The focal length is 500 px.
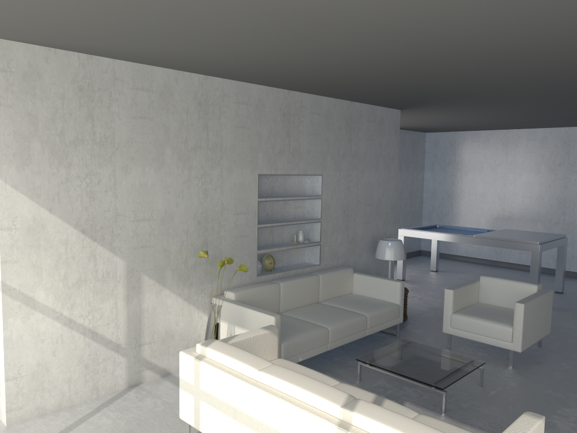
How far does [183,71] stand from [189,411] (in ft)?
8.46

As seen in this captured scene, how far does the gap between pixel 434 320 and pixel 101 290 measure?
3807mm

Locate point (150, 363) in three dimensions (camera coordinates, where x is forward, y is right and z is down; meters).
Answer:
(4.05, -1.12, 1.19)

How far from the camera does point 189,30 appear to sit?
9.30 feet

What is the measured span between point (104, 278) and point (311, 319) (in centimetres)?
184

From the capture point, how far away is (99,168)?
3617mm

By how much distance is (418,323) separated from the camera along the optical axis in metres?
5.71

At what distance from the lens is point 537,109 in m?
6.00

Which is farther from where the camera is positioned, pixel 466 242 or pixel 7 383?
pixel 466 242

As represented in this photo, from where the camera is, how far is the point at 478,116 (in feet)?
22.9

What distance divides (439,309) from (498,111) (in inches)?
103

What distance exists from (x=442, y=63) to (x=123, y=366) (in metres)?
3.30

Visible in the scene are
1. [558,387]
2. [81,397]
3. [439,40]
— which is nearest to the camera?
[439,40]

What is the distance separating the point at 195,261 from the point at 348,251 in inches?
84.3

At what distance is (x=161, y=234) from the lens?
4030 mm

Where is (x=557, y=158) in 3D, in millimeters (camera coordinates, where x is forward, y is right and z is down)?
(8397, 4521, -971)

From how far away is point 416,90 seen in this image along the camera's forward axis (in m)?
4.79

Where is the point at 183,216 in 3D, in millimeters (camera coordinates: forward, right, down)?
(4163, -875, -2)

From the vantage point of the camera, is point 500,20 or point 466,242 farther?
point 466,242

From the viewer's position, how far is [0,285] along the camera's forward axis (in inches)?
127

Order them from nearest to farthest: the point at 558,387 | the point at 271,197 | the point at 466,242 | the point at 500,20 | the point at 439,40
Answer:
the point at 500,20, the point at 439,40, the point at 558,387, the point at 271,197, the point at 466,242

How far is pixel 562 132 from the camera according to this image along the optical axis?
328 inches
